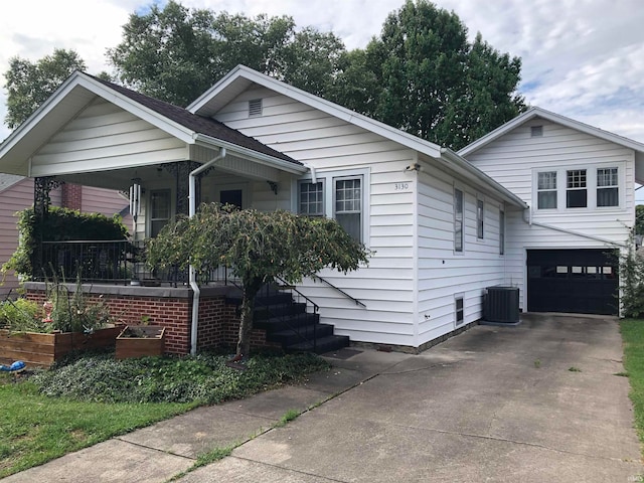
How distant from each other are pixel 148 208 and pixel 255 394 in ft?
22.8

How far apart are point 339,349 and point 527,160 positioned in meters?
10.7

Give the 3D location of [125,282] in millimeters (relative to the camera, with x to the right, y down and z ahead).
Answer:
(-3344, 693, 8617)

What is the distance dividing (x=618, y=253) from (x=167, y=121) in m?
13.4

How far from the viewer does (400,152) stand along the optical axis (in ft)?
29.9

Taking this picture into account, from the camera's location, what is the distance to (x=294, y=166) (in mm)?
9742

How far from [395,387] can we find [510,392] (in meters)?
1.45

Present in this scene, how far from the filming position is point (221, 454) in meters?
4.31

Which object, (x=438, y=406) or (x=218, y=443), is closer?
(x=218, y=443)

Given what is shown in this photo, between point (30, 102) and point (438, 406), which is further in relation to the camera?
point (30, 102)

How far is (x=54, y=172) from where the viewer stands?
945 centimetres

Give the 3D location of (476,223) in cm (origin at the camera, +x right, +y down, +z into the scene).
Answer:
(392, -45, 1288)

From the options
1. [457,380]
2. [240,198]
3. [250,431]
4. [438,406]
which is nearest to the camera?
[250,431]

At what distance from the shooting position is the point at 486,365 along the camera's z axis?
8.11m

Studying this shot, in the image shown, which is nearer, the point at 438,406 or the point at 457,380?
the point at 438,406

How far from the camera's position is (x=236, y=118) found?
440 inches

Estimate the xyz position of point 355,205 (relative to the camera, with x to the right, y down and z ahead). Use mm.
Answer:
(645, -683, 9695)

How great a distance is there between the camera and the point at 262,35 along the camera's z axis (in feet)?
84.9

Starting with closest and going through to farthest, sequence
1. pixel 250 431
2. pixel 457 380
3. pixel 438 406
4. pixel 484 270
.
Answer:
pixel 250 431, pixel 438 406, pixel 457 380, pixel 484 270

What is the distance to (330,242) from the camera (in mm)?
6609

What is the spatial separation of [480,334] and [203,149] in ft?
24.3

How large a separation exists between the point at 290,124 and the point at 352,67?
16298 mm

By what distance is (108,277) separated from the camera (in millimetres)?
8906
